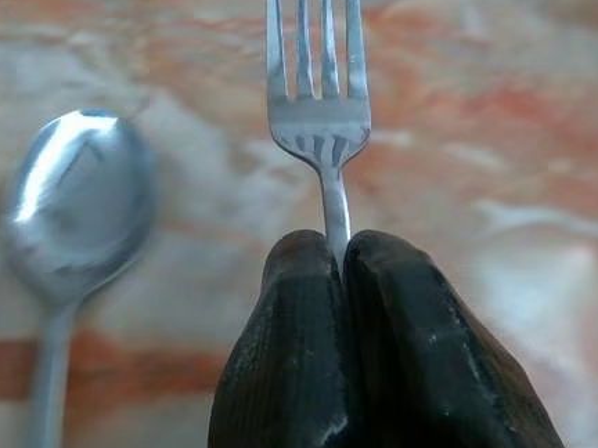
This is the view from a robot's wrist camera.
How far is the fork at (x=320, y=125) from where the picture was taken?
~135 millimeters

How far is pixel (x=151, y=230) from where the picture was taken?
~146 millimeters

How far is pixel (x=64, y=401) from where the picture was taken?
~115 millimeters

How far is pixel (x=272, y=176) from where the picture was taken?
~164 millimeters

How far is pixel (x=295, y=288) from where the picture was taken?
~74 millimeters

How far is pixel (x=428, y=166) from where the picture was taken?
~176 millimeters

